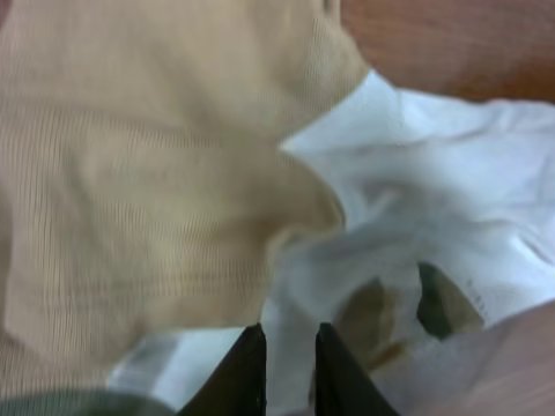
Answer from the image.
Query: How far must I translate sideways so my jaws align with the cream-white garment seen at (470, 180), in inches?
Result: 3 in to the right
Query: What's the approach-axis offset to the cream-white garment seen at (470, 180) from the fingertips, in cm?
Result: 7 cm
